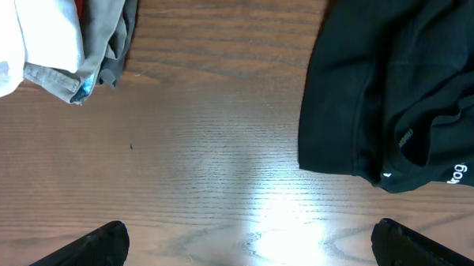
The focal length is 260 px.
> How far do I shift left or right to line up with the small white logo at (x=460, y=168)?
22.9 centimetres right
> How far do I shift left or right to line up with the white garment at (x=39, y=35)?
14.8 centimetres left
> How far do I shift left or right to line up with the black garment at (x=400, y=121)?
13.9 centimetres right
> How far forward is the white garment at (x=39, y=35), measured from the fingertips along where the gripper points?
12.2 centimetres
> how far up or down should you move the gripper, in its own frame, to line up on the white garment at (x=39, y=35)?
6.1 centimetres up
> Along the gripper's forward direction, how far do the fingertips have left to the black garment at (x=400, y=121)?
14.9 centimetres
> How far forward along the approach axis does the small white logo at (x=460, y=168) sit relative to the gripper's fingertips?
16.6 centimetres
